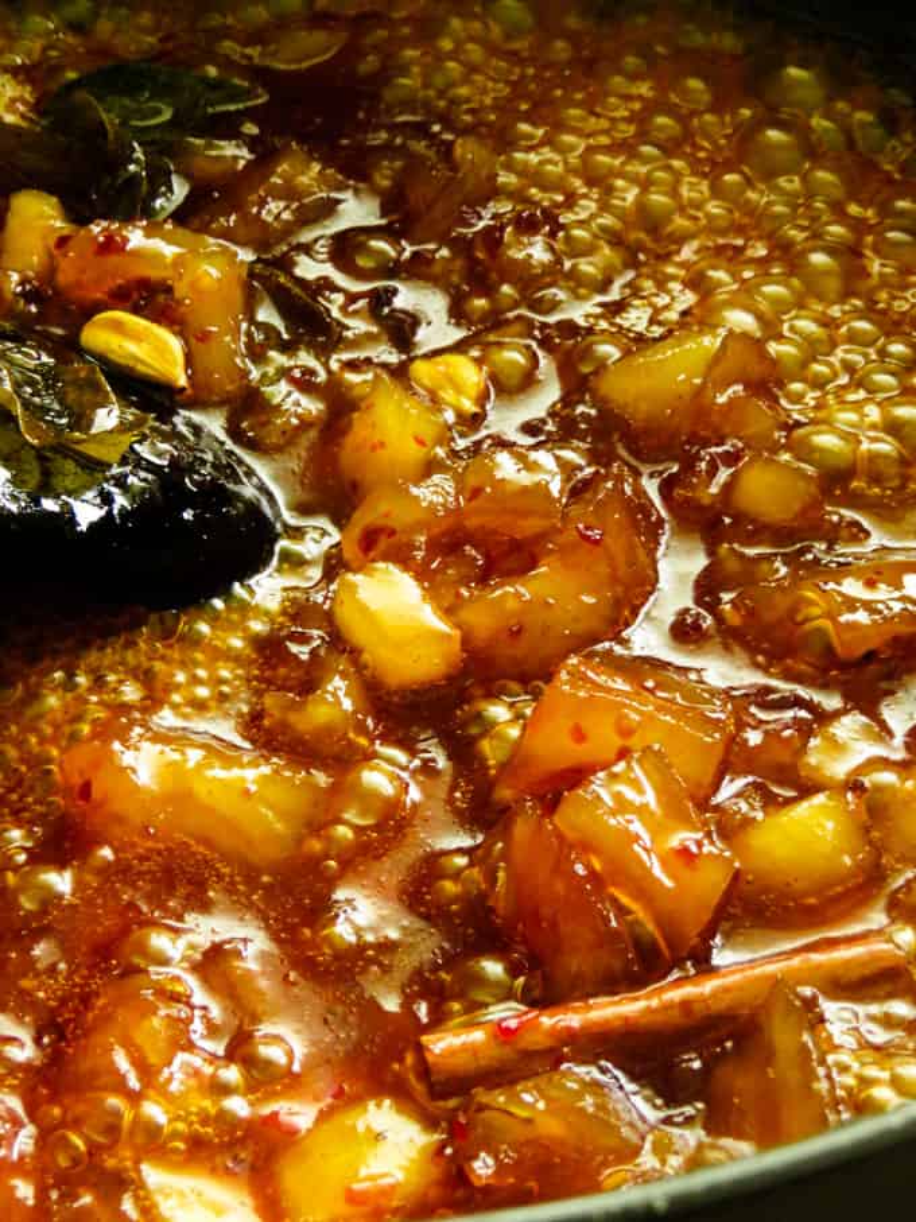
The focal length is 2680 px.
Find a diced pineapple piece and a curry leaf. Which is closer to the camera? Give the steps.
Diced pineapple piece: at (191, 792), depth ≈ 30.6 cm
Curry leaf: at (158, 99), depth ≈ 39.0 cm
Depths: 30.6 < 39.0
Closer to the camera: diced pineapple piece
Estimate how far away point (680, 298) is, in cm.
36.9
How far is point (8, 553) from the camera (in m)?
0.322
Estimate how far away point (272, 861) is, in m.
0.307
